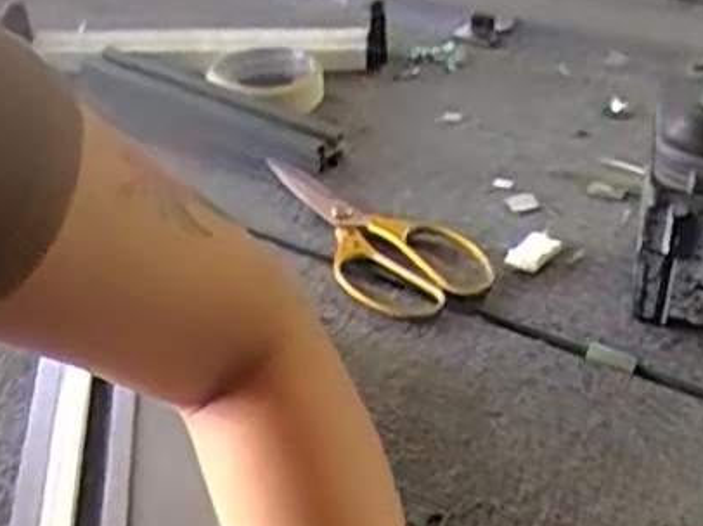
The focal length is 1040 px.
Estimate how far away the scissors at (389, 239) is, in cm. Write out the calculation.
Opposite edges: (272, 174), (490, 261)
True size parallel to the image plane: about 14.9 cm
Size in pixels = sqrt((490 - 272)^2 + (261 - 174)^2) = 235 px
Distance from the camera = focal length * true size / size in pixels = 1040 * 14.9 / 235 = 65.9 cm
